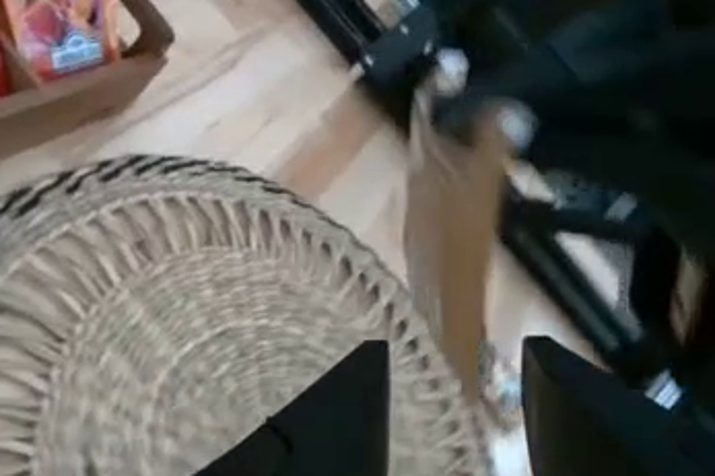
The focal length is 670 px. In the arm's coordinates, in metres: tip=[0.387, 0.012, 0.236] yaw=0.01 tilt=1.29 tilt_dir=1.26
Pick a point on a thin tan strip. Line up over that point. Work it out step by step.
Thin tan strip: pixel (452, 229)
Spot straight below the gripper: below the picture
Gap right in the picture ≈ 0.020 m
Gap up in the picture ≈ 0.062 m
Picture right, in the arm's axes = (cos(yaw), sin(yaw)) = (cos(0.01), sin(0.01)) = (1.000, 0.010)
Picture up, in the arm's axes = (-sin(yaw), cos(yaw)) = (-0.010, 1.000)
Move = gap right × picture right + gap up × picture up = 0.020 × (1.000, 0.010) + 0.062 × (-0.010, 1.000) = (0.019, 0.062) m
New position = tip + move = (0.387, 0.012) + (0.019, 0.062) = (0.406, 0.074) m
Length of the move = √(0.019² + 0.062²) = 0.065 m
Lined up before the move (within 0.02 m)? 0.065 ≥ 0.02, so no
